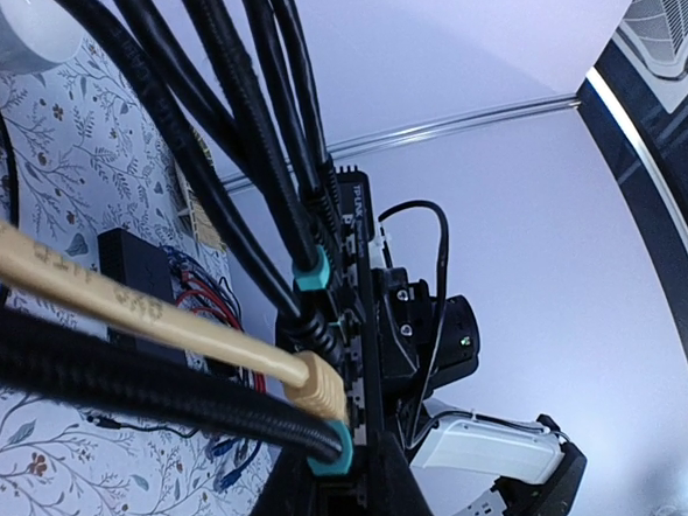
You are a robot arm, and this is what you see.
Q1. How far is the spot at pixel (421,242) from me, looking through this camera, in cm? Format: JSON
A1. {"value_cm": 81.3}

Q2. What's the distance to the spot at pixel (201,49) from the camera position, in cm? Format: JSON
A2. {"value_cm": 52.4}

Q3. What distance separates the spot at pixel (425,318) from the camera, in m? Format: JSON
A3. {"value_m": 0.244}

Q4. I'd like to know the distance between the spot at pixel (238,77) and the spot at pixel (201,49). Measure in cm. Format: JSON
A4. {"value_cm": 57.5}

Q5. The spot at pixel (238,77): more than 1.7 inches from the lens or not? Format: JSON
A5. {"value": true}

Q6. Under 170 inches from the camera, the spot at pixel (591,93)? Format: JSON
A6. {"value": true}

